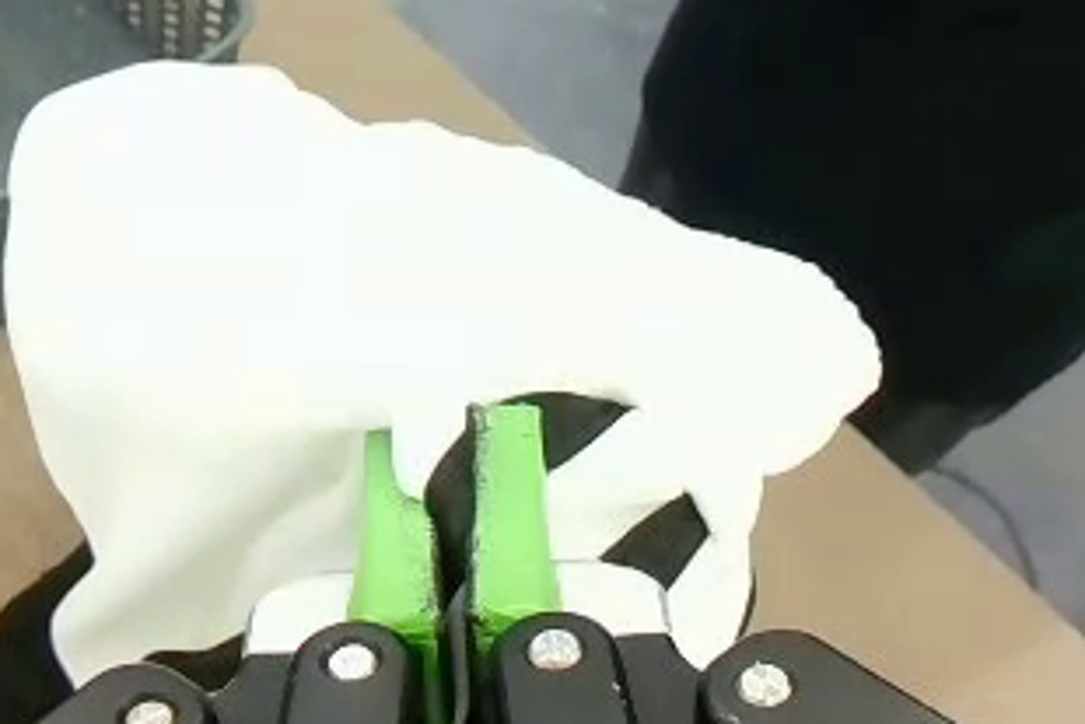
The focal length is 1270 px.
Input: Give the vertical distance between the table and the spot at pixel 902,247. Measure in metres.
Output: 0.057 metres.
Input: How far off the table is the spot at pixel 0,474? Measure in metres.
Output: 0.000 metres.
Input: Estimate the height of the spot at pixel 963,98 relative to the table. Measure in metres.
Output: 0.171 metres.
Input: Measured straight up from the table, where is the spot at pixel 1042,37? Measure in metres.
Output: 0.232 metres.
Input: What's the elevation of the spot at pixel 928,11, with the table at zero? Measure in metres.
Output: 0.199 metres.
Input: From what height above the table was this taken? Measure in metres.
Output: 0.599 metres.
